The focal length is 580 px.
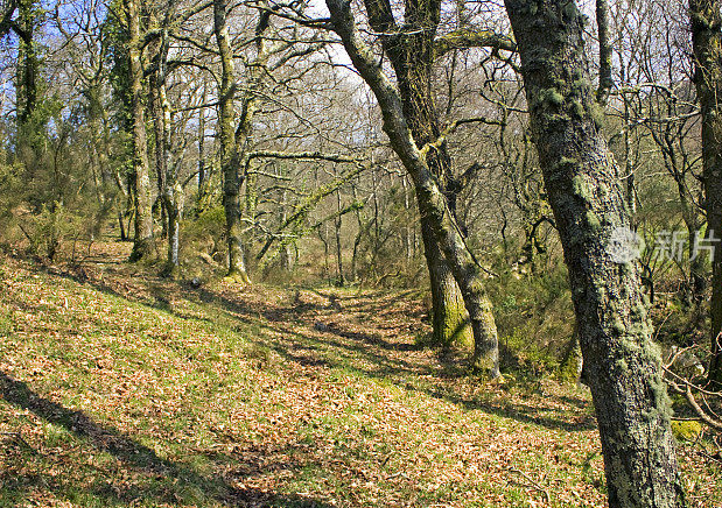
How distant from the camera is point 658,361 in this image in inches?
145

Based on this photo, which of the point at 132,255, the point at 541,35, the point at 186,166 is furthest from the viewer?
the point at 186,166

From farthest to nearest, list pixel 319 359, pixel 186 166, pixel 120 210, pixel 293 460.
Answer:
1. pixel 186 166
2. pixel 120 210
3. pixel 319 359
4. pixel 293 460

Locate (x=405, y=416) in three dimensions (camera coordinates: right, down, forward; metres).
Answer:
(0.66, 2.38, 8.45)

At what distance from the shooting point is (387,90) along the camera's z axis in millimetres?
9589

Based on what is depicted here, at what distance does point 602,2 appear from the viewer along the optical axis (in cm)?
976

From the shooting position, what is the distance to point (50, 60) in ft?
65.3

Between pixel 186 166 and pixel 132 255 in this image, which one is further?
pixel 186 166

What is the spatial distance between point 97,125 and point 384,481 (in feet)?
43.0

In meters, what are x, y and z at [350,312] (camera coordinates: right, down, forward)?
(-0.26, 1.54, 15.14)

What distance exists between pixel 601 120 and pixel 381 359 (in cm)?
783

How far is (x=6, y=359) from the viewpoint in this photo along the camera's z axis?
733 cm

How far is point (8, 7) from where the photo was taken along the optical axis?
17521 mm

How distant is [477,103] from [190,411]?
1440cm

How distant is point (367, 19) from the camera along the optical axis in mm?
11382

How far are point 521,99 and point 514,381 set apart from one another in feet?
34.6

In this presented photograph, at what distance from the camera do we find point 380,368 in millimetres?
10309

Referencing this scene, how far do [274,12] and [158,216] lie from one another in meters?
15.8

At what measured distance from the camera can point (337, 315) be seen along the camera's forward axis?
14.7 metres

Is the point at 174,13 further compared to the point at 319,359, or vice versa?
the point at 174,13

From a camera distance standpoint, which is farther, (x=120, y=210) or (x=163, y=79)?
(x=120, y=210)

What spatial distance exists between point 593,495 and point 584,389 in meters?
4.43

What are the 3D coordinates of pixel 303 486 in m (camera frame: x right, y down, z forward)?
(-0.59, 2.44, 6.15)
